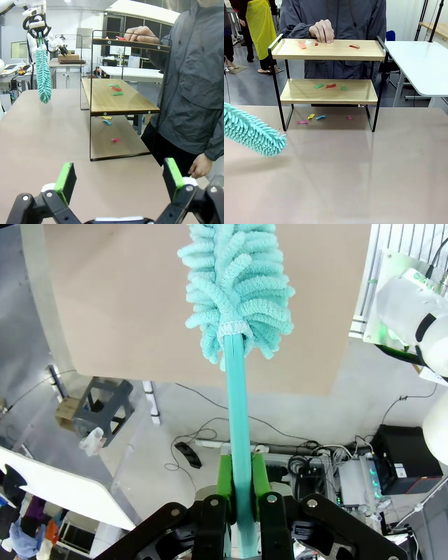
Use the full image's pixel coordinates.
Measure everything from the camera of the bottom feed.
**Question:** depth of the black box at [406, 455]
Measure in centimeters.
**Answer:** 146.6

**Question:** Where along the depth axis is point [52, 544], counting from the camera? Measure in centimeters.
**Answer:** 363.5

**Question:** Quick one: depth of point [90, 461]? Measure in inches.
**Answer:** 102.9

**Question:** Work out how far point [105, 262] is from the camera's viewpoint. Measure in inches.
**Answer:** 15.0

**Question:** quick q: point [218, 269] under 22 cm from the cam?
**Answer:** yep

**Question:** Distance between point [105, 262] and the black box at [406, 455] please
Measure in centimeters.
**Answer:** 197.7

